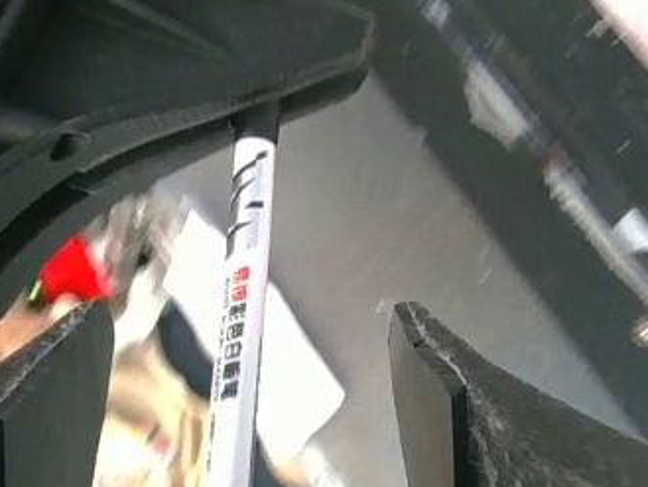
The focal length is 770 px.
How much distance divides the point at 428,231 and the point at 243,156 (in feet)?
0.797

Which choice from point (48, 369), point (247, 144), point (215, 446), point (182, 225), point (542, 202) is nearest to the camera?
point (48, 369)

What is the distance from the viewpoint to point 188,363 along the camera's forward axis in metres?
0.951

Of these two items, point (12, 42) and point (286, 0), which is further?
point (286, 0)

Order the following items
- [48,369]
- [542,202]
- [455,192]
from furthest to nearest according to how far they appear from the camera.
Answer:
[455,192], [542,202], [48,369]

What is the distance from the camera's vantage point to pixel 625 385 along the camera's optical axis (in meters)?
0.347

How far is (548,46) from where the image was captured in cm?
30.2

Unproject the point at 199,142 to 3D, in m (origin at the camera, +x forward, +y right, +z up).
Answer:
(0.196, -0.032, 0.026)

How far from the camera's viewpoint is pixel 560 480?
66mm

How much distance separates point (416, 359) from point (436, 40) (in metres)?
0.255

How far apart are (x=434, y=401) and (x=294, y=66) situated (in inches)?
4.06

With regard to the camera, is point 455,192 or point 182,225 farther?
point 182,225

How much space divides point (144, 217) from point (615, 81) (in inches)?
23.45

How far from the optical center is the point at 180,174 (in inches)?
26.71

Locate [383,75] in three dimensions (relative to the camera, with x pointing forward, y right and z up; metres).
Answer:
(0.389, 0.029, 0.085)

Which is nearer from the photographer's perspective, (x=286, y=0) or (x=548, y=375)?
(x=286, y=0)

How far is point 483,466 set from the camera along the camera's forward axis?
3.27 inches

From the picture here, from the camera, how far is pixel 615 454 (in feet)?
0.256

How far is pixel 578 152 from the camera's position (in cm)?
31.4

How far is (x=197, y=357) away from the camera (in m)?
0.925

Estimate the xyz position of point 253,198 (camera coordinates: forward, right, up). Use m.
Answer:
(0.181, -0.017, 0.011)

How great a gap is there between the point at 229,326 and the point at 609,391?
0.797 ft

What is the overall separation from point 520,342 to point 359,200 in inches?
4.91
